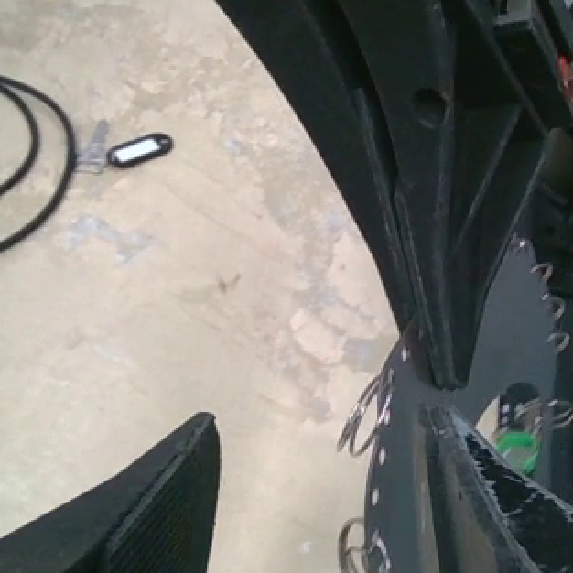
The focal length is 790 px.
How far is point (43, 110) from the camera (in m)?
0.577
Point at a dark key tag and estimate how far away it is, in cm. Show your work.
Position in the image: (138, 151)
Endpoints: (108, 161), (170, 141)
Size in pixels = √((170 - 108)² + (161 - 141)²) = 65 px
True size ≈ 4.6 cm
Depth = focal length × true size / size in pixels = 790 × 4.6 / 65 = 55.9 cm
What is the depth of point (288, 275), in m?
0.512
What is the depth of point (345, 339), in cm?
48.7
